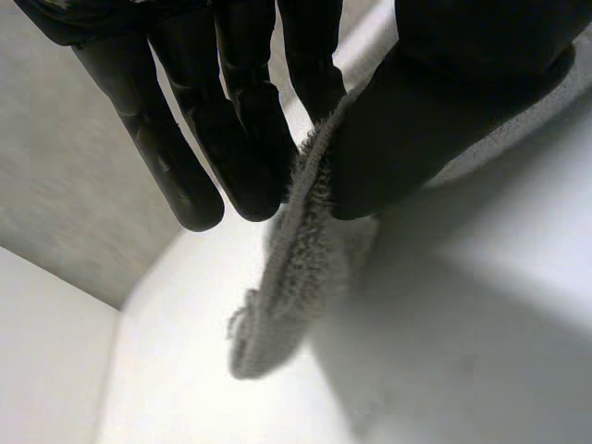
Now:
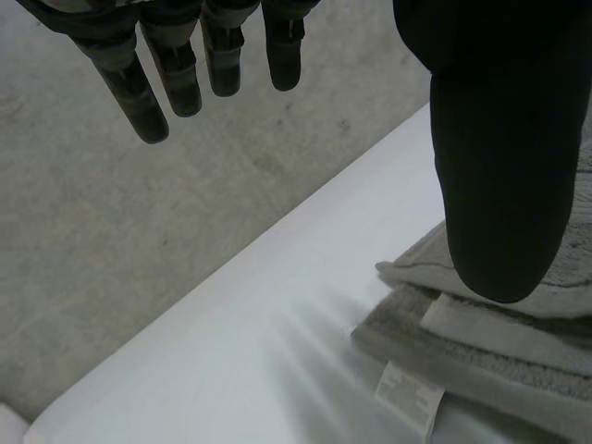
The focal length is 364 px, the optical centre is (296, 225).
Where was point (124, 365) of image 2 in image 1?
[190, 245]
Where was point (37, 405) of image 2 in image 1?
[118, 296]
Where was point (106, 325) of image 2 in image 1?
[163, 216]
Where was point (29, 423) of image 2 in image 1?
[117, 310]
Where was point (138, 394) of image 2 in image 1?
[215, 257]
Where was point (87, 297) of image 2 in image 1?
[139, 191]
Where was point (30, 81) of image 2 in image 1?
out of view
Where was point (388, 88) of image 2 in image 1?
out of view
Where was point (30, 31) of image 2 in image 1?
out of view
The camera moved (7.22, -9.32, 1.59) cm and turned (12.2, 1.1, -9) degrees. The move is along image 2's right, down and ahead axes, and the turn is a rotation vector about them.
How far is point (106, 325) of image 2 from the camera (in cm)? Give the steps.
In image 1: (163, 216)
Lens distortion: small
Without the rotation = (163, 216) rotated by (-12.2, -1.1, 9) degrees = (150, 272)
Parallax in y = 272 − 325 = -53 px
Pixels from centre = 272 − 225 = 47 px
Depth = (focal length × move down − pixels from centre × move ahead) ÷ parallax = (364 × (-9.32) − 47 × 1.59) ÷ (-53) = (-3392.48 − 74.73) ÷ (-53) = -3467.21 ÷ (-53) = 65.4 cm
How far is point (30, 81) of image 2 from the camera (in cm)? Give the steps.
In image 1: out of view, so can't triangulate
Depth ≈ 56.4 cm
